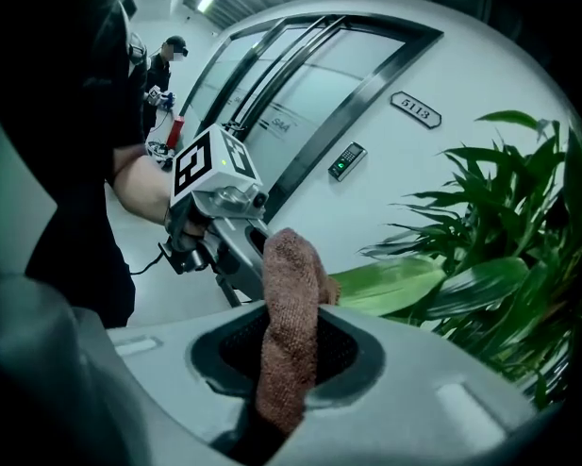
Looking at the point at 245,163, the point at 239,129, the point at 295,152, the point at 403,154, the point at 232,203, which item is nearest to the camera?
the point at 232,203

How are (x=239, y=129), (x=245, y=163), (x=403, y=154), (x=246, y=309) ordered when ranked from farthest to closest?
1. (x=239, y=129)
2. (x=403, y=154)
3. (x=245, y=163)
4. (x=246, y=309)

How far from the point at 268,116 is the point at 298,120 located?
330 millimetres

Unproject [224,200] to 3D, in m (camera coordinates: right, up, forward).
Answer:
(-0.059, 0.029, 0.118)

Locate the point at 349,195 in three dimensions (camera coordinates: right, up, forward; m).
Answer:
(0.269, 0.171, 0.616)

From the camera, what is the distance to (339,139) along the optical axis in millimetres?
625

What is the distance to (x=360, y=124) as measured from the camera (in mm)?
554

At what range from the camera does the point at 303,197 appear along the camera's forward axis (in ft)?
2.503

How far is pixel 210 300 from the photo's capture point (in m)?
0.995

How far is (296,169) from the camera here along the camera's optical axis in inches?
30.88

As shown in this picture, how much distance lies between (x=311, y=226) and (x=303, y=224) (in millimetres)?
53

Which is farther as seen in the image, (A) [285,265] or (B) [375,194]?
(B) [375,194]

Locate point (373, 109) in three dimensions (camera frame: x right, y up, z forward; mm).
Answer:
(404, 604, 506)

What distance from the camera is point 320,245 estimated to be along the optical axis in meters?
0.709

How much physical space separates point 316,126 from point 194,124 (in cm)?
239.7

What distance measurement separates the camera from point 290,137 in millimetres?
834

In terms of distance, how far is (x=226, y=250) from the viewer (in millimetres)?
110

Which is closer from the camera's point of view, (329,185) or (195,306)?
(329,185)

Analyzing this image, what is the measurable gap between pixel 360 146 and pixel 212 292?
141.2 cm

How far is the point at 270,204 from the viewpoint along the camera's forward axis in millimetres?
910

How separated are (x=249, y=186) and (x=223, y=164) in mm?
49

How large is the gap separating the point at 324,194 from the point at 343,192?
97mm

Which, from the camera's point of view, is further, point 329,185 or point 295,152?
point 295,152
